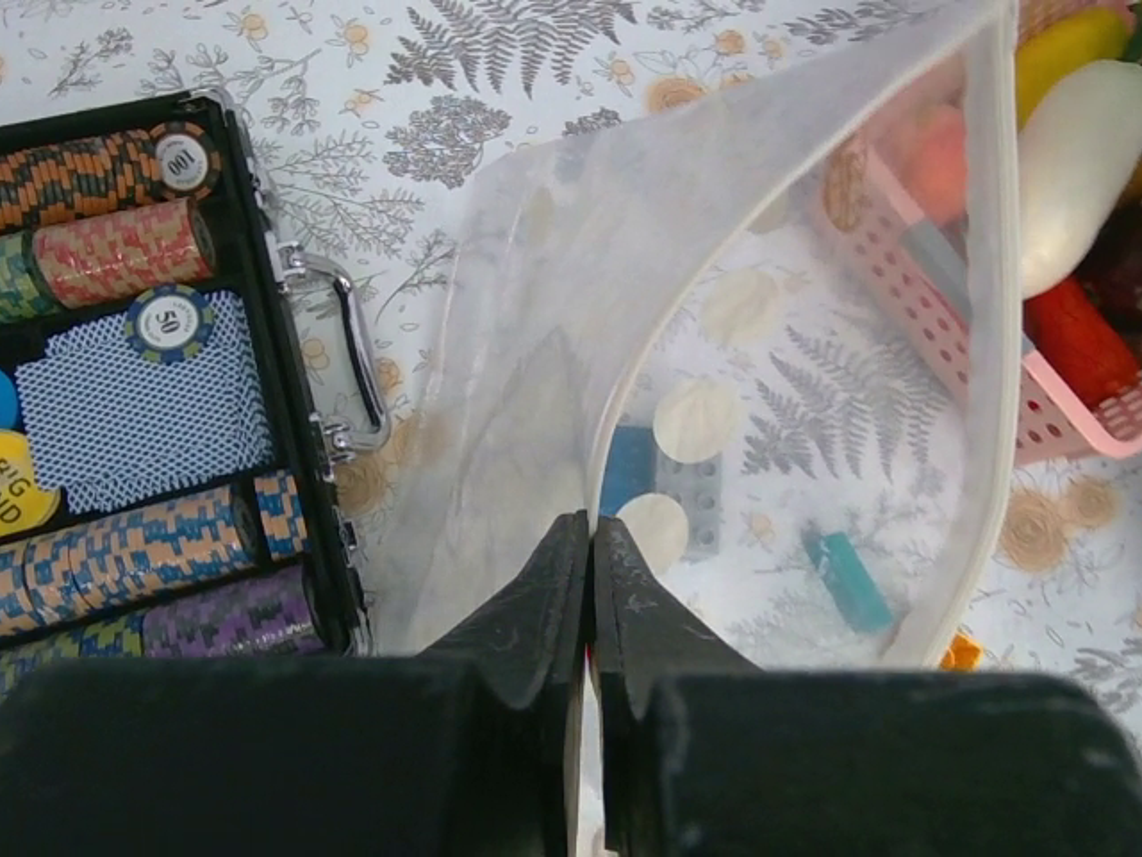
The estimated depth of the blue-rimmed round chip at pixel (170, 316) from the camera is thirty-six centimetres.
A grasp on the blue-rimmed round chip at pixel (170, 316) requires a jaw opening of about four centimetres.
